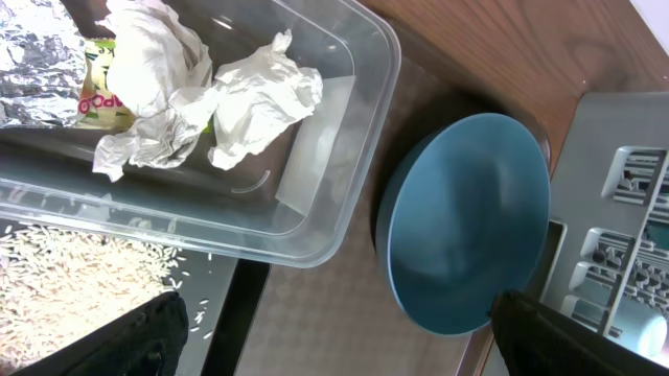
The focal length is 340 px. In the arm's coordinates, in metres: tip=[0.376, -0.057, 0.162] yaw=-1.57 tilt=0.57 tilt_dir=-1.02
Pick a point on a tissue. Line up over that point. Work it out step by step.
Tissue: pixel (270, 90)
Spot straight below the gripper: (247, 224)
Error right in the picture ≈ 0.017 m
Error up in the picture ≈ 0.071 m
Picture right, in the arm's axes = (cos(yaw), sin(yaw)) = (cos(-1.57), sin(-1.57)) = (0.001, -1.000)
Picture up, in the arm's axes = (-sin(yaw), cos(yaw)) = (1.000, 0.001)
Move = error right × picture right + error up × picture up = 0.017 × (0.001, -1.000) + 0.071 × (1.000, 0.001) = (0.071, -0.017) m
Target = tip + move = (0.376, -0.057) + (0.071, -0.017) = (0.447, -0.074) m
Distance to move = √(0.071² + (-0.017)²) = 0.073 m
Lined up to begin with (within 0.02 m)? 0.073 ≥ 0.02, so no
